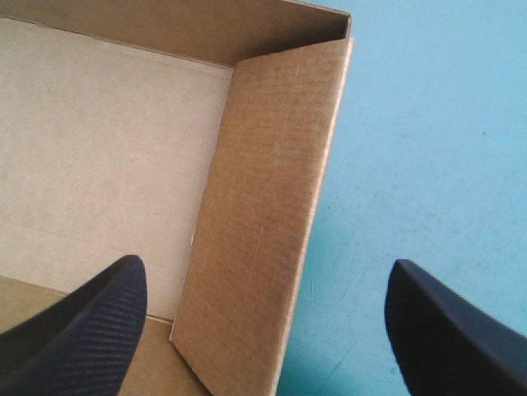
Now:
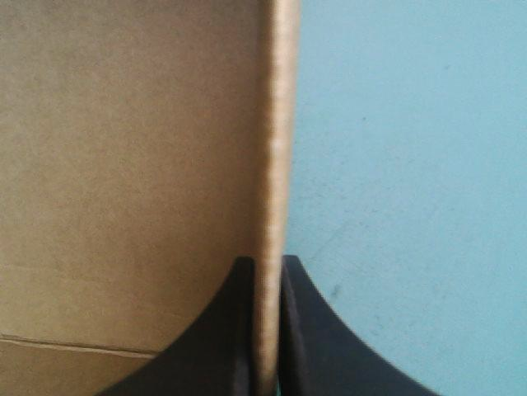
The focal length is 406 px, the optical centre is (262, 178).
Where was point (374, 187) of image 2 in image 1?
[498, 218]
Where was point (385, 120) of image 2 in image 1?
[517, 132]
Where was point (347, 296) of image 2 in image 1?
hidden
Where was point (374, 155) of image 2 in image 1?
[500, 177]
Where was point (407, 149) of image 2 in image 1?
out of view
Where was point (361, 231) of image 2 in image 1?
[479, 273]
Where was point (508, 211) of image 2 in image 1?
out of view
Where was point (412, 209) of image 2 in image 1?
out of view
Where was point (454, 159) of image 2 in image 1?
out of view
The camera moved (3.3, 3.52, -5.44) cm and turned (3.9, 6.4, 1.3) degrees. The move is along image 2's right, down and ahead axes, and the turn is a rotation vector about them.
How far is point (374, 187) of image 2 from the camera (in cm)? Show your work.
In image 1: (498, 218)
Lens distortion: small
Without the rotation = (498, 218) rotated by (-3.9, -6.4, -1.3) degrees = (444, 238)
Disparity in x = 444 − 374 = 70 px
Pixels from centre = 444 − 262 = 182 px
Depth = (focal length × move right − pixels from centre × move ahead) / disparity = (406 × 3.3 − 182 × (-5.44)) / 70 = (1339.8 − (-990.08)) / 70 = 2329.88 / 70 = 33.3 cm
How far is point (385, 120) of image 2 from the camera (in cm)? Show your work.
In image 1: (517, 132)
Lens distortion: small
Without the rotation = (517, 132) rotated by (-3.9, -6.4, -1.3) degrees = (456, 157)
Disparity in x = 456 − 385 = 71 px
Pixels from centre = 456 − 262 = 194 px
Depth = (focal length × move right − pixels from centre × move ahead) / disparity = (406 × 3.3 − 194 × (-5.44)) / 71 = (1339.8 − (-1055.36)) / 71 = 2395.16 / 71 = 33.7 cm
